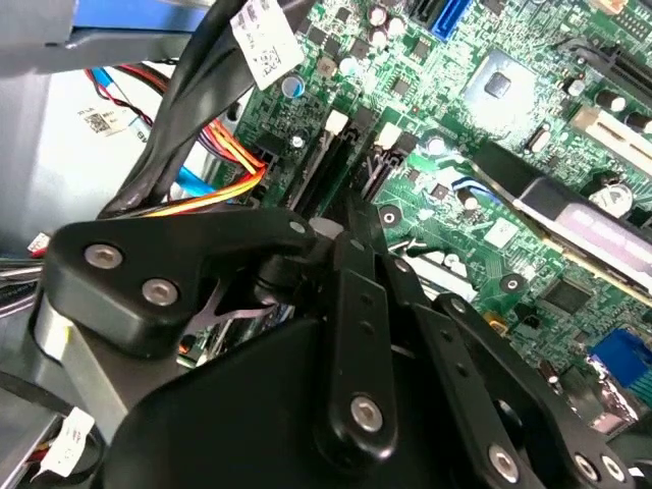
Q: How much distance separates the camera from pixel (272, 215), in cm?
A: about 11.7 cm
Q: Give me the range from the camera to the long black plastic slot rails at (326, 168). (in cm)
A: about 17.3 cm
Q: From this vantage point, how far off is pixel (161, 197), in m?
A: about 0.142 m
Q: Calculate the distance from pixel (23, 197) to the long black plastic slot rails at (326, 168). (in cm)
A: about 16.6 cm
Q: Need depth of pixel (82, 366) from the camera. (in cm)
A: about 7.2 cm
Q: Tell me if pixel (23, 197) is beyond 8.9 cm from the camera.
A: yes
